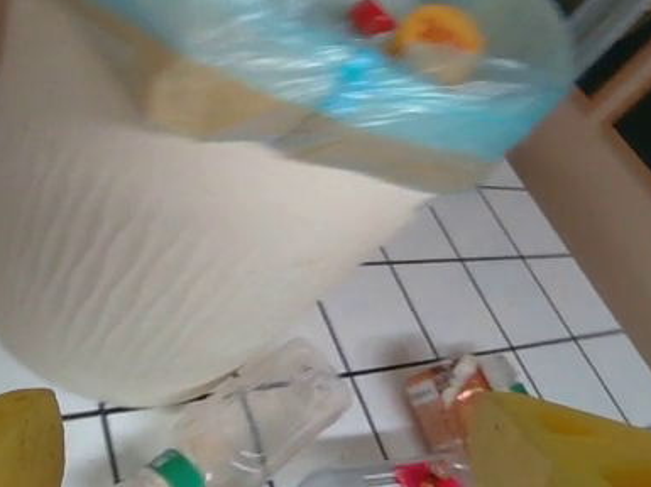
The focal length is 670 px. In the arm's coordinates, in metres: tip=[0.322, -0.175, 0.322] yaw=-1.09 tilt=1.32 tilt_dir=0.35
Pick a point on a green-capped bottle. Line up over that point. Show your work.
Green-capped bottle: pixel (227, 438)
Going straight down, the gripper lands: below the picture
Gap right in the picture ≈ 0.129 m
Gap up in the picture ≈ 0.161 m
Picture right, in the arm's axes = (cos(yaw), sin(yaw)) = (cos(-1.09), sin(-1.09)) = (0.462, -0.887)
Picture up, in the arm's axes = (-sin(yaw), cos(yaw)) = (0.887, 0.462)
Move = gap right · picture right + gap up · picture up = 0.129 · (0.462, -0.887) + 0.161 · (0.887, 0.462) = (0.202, -0.040) m
Target = tip + move = (0.322, -0.175) + (0.202, -0.040) = (0.524, -0.215) m
Length of the move = √(0.202² + (-0.040)²) = 0.206 m
Lined up to begin with (within 0.02 m)? 0.206 ≥ 0.02, so no
